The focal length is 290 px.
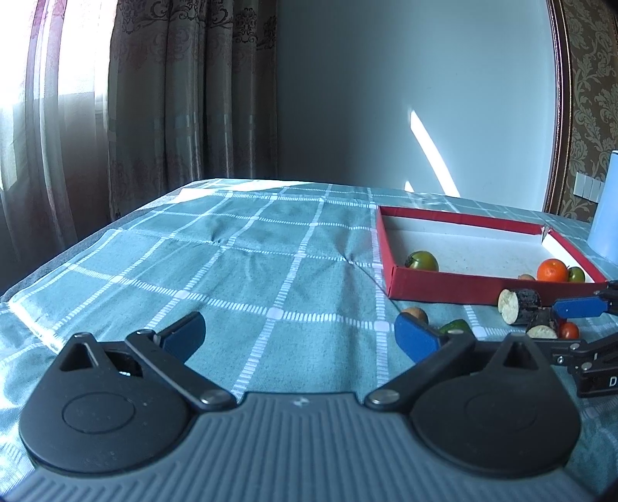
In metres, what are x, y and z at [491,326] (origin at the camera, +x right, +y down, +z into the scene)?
(0.172, 0.074, 0.210)

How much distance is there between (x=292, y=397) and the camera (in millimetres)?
61

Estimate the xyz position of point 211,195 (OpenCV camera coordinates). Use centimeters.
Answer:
(-17.3, -9.7, 54.2)

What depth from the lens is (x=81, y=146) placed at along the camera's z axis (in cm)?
58.2

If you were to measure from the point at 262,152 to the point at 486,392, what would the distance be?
1.33 m

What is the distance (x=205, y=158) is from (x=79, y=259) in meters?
0.75

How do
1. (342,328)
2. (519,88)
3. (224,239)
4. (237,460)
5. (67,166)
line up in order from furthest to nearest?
1. (519,88)
2. (67,166)
3. (224,239)
4. (342,328)
5. (237,460)

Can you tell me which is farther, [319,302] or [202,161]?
[202,161]

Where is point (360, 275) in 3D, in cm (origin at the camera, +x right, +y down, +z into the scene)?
(6.2, 3.1, 29.1)

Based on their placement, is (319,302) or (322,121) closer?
(319,302)

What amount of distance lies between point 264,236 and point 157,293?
0.536 feet

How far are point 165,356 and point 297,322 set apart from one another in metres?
0.15

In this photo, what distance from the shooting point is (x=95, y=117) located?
0.59 m

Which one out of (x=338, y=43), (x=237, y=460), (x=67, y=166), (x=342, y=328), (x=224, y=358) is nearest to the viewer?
(x=237, y=460)

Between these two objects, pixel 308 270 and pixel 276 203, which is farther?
pixel 276 203

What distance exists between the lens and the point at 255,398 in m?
0.06

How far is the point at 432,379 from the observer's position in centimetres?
6.7

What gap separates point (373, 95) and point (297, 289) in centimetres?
106.6

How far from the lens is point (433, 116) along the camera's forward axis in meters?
0.97

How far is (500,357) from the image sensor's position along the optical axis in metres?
0.07

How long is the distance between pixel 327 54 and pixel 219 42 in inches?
19.29

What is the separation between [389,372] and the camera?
0.18m

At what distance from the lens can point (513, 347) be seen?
75 mm
